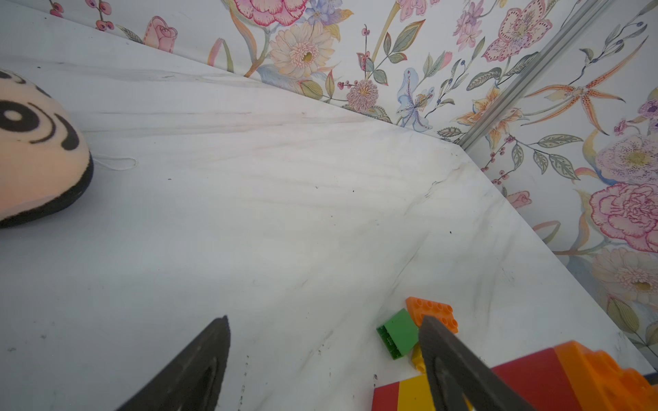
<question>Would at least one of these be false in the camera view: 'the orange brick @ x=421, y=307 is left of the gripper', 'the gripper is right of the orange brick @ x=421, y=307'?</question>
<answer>yes</answer>
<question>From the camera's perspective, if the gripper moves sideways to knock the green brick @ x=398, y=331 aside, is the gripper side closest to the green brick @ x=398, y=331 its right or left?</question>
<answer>right</answer>
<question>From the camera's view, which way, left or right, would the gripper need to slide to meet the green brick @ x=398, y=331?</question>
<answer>right</answer>
